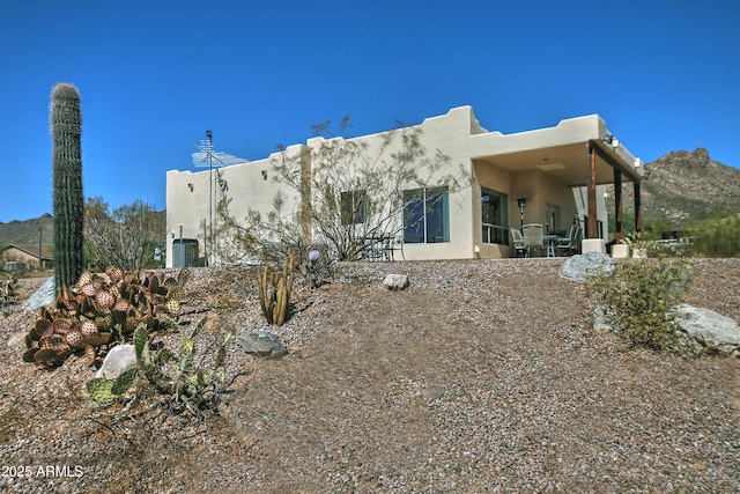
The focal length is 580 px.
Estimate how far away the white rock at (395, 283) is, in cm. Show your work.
Edge pixels: (382, 282), (409, 282)
Actual span ≈ 41.1 cm
Apparent span = 409 - 382 = 27 px
Distance = focal length * actual span / apparent span = 580 * 41.1 / 27 = 882.9 cm
